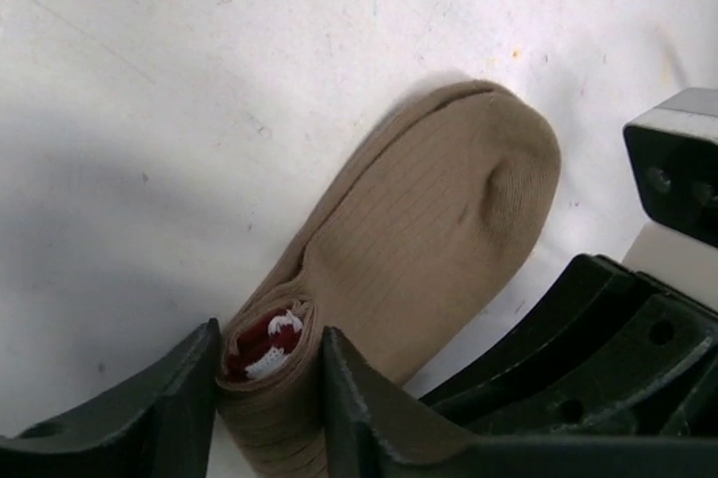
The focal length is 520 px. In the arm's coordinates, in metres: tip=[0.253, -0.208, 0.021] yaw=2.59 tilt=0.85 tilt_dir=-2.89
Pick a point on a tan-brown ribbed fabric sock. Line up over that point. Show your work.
Tan-brown ribbed fabric sock: at (432, 216)
Going straight down, the gripper lands at: (269, 335)
Error right in the image ≈ 0.065 m
Error up in the image ≈ 0.028 m
Image right, in the arm's axes = (cos(yaw), sin(yaw)) = (cos(2.59), sin(2.59)) = (-0.852, 0.524)
Image up, in the arm's axes = (-sin(yaw), cos(yaw)) = (-0.524, -0.852)
Move = error right × image right + error up × image up = 0.065 × (-0.852, 0.524) + 0.028 × (-0.524, -0.852) = (-0.070, 0.010) m
Goal = tip + move = (0.253, -0.208) + (-0.070, 0.010) = (0.183, -0.198) m
Distance to move = √((-0.070)² + 0.010²) = 0.071 m
Lined up to begin with (within 0.02 m)? 0.071 ≥ 0.02, so no
